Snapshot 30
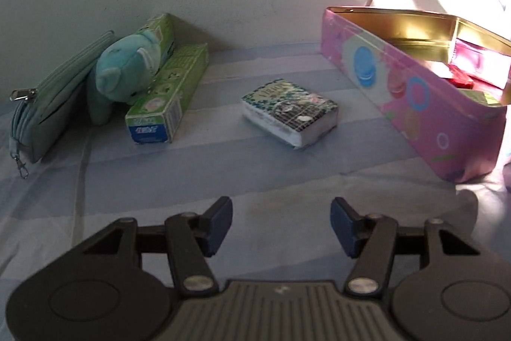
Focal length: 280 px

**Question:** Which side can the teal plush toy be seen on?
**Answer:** left

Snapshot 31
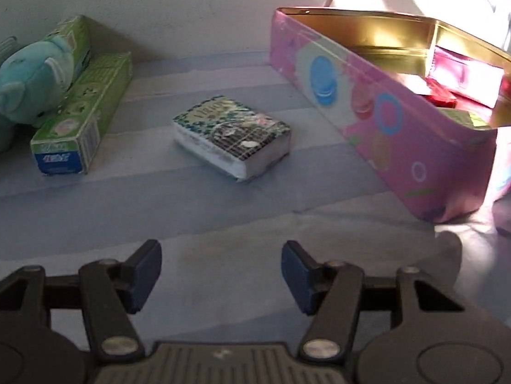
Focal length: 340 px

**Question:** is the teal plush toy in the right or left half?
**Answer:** left

